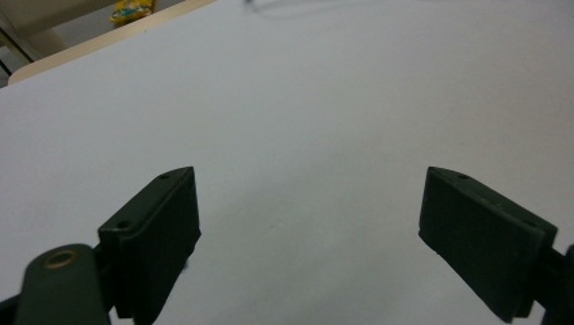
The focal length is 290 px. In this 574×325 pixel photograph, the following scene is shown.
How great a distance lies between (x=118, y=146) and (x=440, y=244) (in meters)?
0.259

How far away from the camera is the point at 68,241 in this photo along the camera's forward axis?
205mm

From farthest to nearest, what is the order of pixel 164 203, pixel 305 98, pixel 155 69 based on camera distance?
pixel 155 69
pixel 305 98
pixel 164 203

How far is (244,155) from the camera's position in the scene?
0.227 meters

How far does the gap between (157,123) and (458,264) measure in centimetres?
25.5

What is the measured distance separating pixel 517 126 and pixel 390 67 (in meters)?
0.108

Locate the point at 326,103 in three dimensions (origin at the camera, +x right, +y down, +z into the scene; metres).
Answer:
(0.033, -0.050, 0.246)

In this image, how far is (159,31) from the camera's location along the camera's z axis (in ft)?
1.225

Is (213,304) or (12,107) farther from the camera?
(12,107)

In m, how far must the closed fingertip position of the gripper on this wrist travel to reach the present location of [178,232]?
0.052

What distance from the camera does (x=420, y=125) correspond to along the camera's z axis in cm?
21.7

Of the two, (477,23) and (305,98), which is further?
(477,23)

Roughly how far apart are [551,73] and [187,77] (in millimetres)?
318

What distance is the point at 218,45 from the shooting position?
1.082ft

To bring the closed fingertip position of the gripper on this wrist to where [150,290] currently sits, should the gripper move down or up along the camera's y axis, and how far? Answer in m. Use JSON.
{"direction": "down", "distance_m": 0.023}

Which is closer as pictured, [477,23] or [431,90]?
[431,90]

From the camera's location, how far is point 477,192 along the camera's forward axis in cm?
8.0

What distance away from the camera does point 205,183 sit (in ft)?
0.711

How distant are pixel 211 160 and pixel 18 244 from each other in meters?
0.150

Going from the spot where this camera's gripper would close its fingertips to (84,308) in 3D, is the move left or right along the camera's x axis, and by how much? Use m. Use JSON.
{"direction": "left", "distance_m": 0.044}

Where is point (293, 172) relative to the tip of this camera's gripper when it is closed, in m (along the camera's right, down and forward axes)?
(-0.005, 0.000, 0.097)

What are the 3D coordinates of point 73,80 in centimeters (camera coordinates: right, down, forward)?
(-24.7, -9.5, 33.7)

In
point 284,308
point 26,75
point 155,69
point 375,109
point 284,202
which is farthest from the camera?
point 26,75

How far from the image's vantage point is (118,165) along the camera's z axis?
9.53 inches

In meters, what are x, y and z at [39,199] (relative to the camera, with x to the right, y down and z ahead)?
(-0.198, 0.030, 0.234)

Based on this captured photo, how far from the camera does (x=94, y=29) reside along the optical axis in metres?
2.019

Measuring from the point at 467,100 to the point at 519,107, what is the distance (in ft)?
0.110
